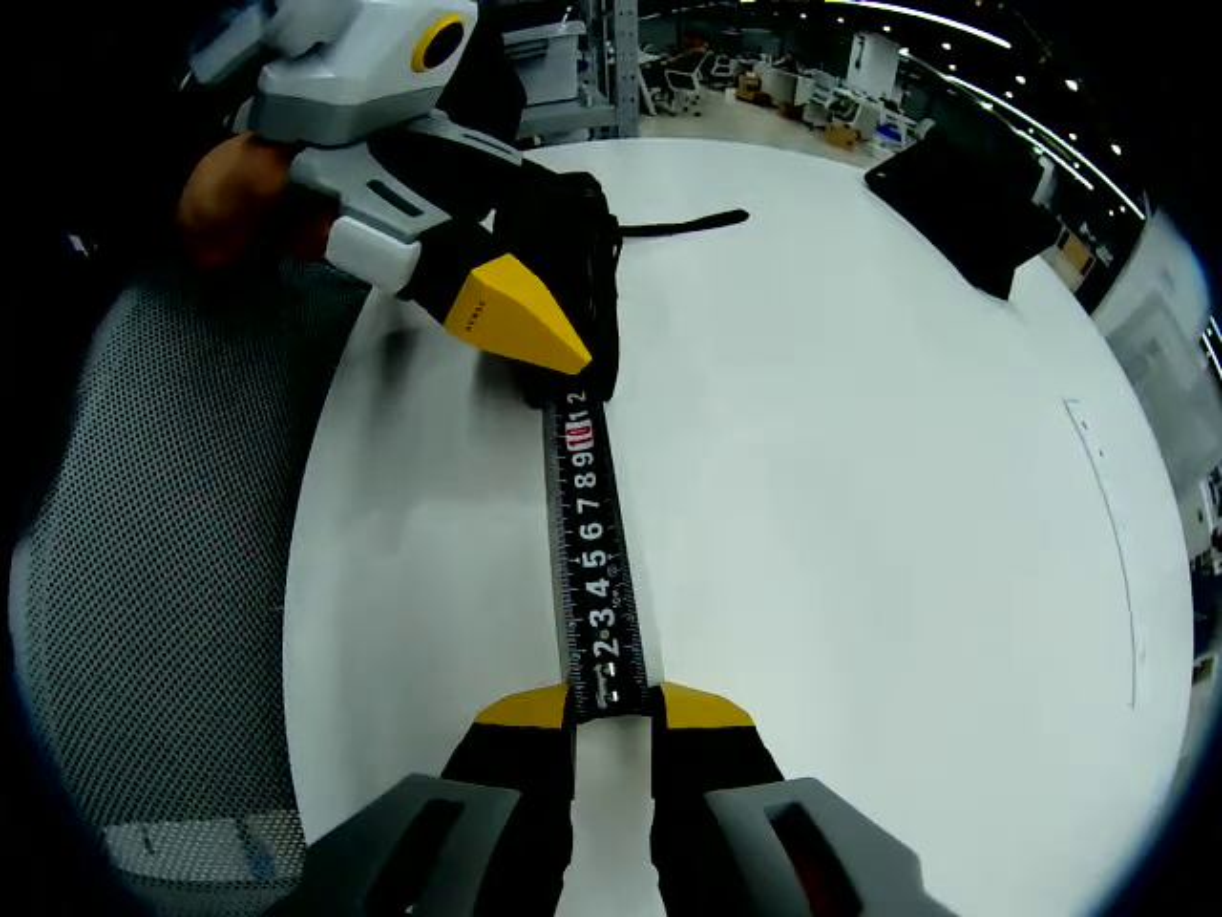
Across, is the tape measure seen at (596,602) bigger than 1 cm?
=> yes
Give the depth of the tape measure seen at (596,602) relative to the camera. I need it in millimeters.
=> 115
